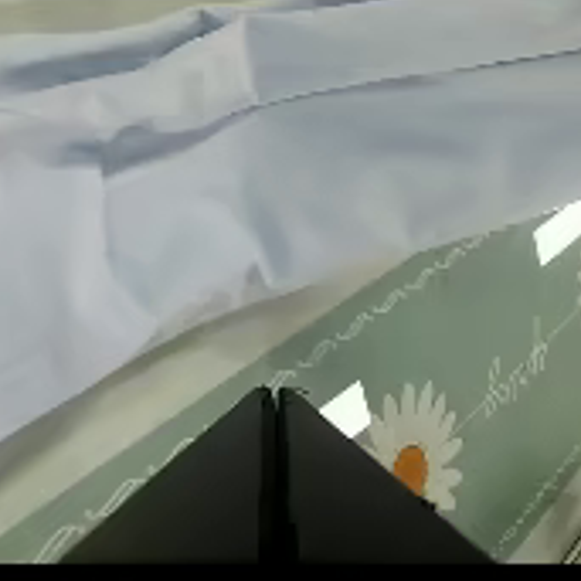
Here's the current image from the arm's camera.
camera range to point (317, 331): 45 cm.
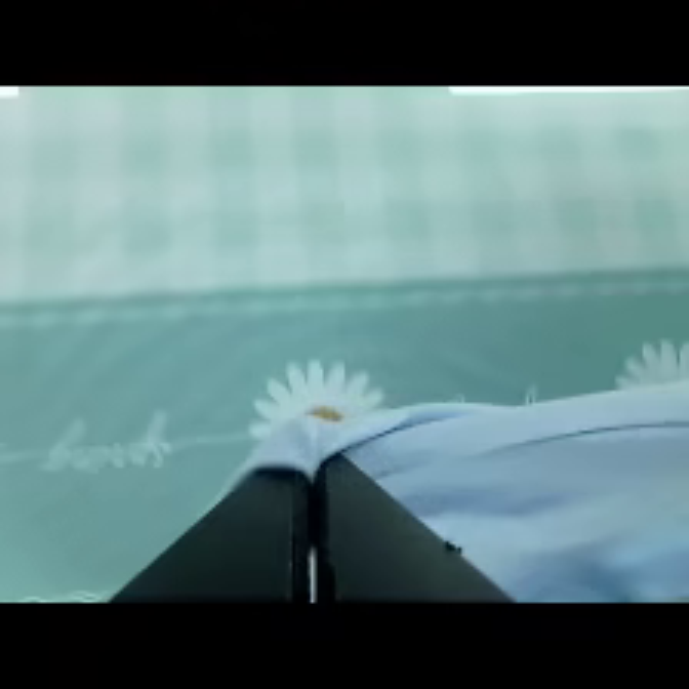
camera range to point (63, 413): 60 cm.
